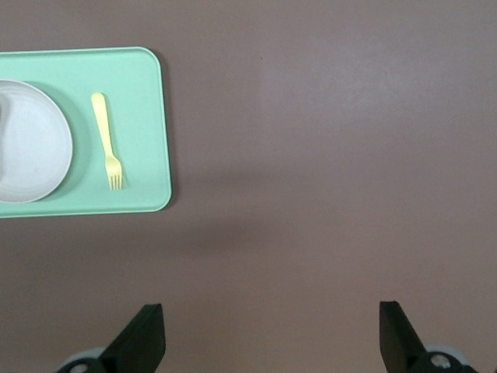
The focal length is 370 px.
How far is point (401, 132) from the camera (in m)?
0.602
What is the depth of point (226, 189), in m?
0.615
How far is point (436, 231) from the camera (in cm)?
62.6
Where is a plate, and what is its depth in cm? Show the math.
Pixel: (27, 145)
Opposite edges: (31, 85), (31, 201)
Size in the image = 201 - 85 = 116 px
Physical size: about 18.9 cm
Depth = focal length * physical size / size in the image = 370 * 18.9 / 116 = 60.3 cm
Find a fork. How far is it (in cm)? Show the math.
Pixel: (105, 129)
Opposite edges: (97, 92), (118, 189)
Size in the image = sqrt((118 - 97)^2 + (189 - 92)^2) = 99 px
Physical size: about 16.1 cm
Depth = focal length * physical size / size in the image = 370 * 16.1 / 99 = 60.2 cm
